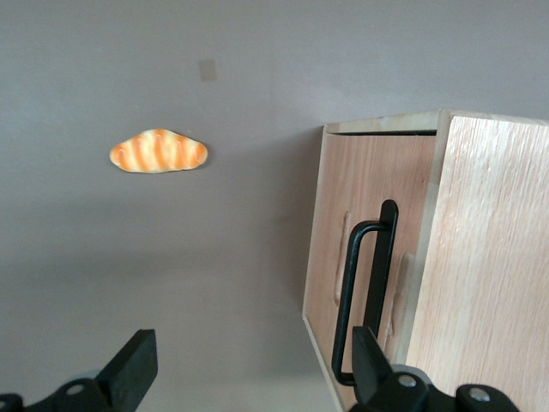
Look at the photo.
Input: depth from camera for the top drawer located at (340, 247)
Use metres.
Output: 0.428 m
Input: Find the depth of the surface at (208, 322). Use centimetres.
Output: 58.0 cm
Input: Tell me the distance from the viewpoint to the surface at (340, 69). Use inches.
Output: 20.4 in
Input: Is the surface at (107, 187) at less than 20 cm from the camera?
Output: no
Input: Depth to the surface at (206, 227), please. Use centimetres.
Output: 54.3 cm
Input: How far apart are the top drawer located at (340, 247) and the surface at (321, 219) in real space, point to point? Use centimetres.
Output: 10.0 cm
